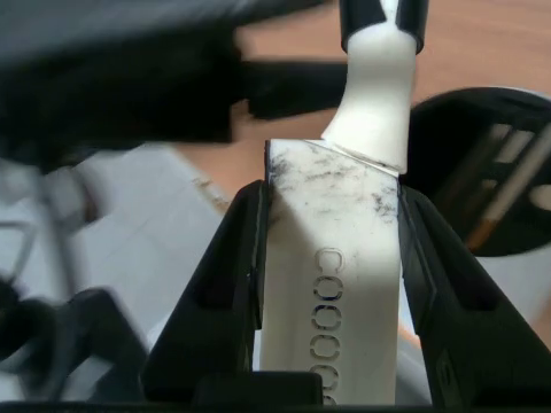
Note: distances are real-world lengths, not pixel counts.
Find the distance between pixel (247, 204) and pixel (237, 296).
Around 0.035 m.

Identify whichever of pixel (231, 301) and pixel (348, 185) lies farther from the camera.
Pixel (348, 185).

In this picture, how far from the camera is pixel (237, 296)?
Around 0.086 m.

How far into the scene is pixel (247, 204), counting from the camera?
Around 0.114 m.

